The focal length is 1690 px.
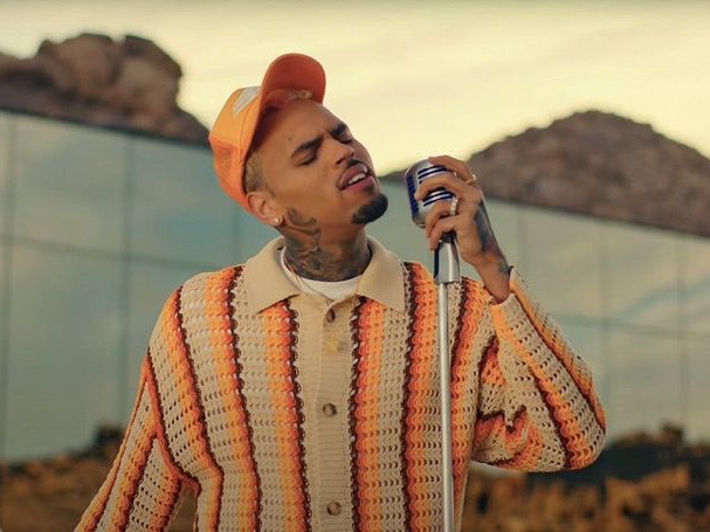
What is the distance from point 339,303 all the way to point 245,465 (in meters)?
0.35

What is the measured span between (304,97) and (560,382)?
2.56 ft

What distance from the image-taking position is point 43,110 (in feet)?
41.5

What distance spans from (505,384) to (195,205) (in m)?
10.3

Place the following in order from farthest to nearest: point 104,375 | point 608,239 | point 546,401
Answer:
point 608,239, point 104,375, point 546,401

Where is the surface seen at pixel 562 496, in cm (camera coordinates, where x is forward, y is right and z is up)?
(1523, 187, -208)

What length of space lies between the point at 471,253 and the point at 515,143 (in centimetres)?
1218

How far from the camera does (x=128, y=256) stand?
12.8 metres

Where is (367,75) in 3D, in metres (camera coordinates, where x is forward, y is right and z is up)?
(12.63, 0.10, 1.43)

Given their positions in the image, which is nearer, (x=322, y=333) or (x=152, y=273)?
(x=322, y=333)

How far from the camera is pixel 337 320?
314cm

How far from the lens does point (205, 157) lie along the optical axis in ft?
43.7

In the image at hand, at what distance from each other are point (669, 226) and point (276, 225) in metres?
13.7

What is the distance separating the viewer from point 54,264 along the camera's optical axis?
1241cm

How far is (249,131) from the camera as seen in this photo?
10.4ft

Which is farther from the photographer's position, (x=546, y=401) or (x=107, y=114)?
(x=107, y=114)

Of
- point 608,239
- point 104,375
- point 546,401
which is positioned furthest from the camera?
point 608,239

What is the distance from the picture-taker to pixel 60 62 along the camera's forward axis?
42.3ft

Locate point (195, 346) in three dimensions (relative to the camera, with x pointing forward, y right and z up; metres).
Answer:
(3.22, -0.30, -0.15)

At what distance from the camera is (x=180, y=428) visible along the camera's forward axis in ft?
10.5

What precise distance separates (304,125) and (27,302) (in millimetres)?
9335

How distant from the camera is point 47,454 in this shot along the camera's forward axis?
1204 cm
